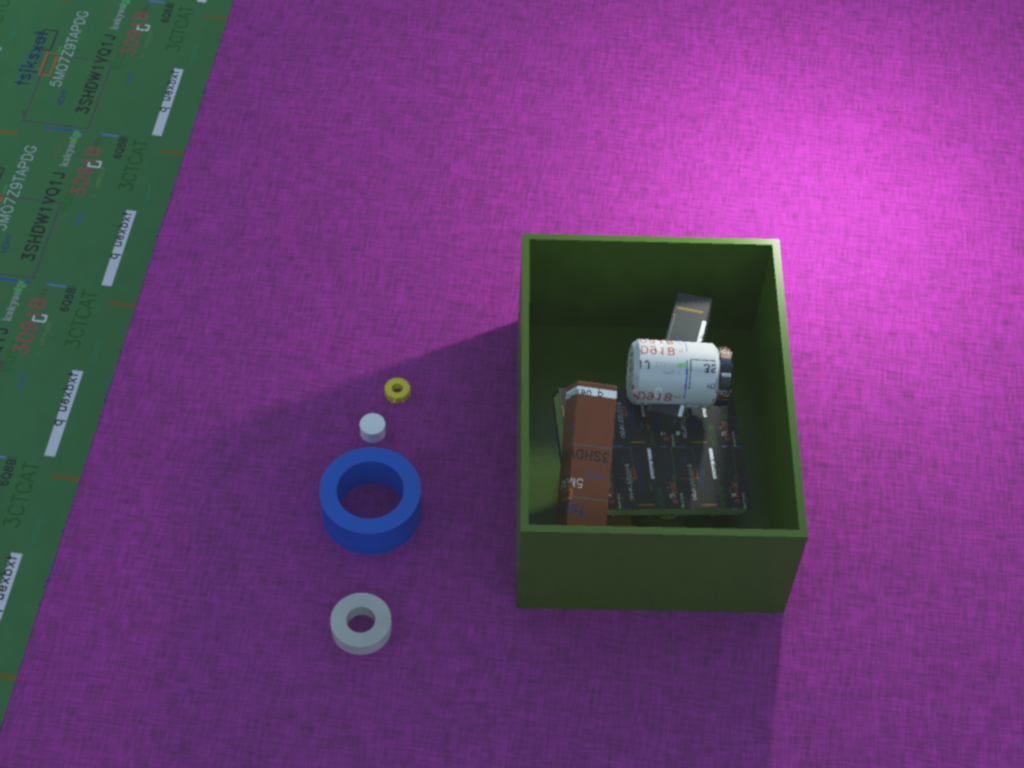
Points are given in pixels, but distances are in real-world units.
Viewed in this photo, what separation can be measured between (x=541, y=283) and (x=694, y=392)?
266 millimetres

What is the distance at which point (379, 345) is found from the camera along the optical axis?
2.25 meters

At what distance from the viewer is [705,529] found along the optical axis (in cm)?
191.3

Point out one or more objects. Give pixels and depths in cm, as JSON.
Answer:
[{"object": "jar", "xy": [679, 373], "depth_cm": 203.1}]

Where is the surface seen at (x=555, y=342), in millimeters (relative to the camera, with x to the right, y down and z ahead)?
(53, -51, 2252)

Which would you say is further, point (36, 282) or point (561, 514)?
point (36, 282)

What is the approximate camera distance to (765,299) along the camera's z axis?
2177 millimetres

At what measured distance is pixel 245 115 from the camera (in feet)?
8.06

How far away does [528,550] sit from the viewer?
6.358 ft

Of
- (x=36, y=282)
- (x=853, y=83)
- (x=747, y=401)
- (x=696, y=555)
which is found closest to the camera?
(x=696, y=555)

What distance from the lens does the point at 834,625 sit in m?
2.04

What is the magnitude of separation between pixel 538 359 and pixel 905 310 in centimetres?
46.9

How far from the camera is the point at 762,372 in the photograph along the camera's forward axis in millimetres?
2188

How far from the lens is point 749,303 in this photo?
222.7cm

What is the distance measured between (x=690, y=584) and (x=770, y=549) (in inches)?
4.34

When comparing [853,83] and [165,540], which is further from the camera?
[853,83]

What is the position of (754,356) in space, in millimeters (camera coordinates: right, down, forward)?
(297, -34, 2248)

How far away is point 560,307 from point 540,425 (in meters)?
0.15
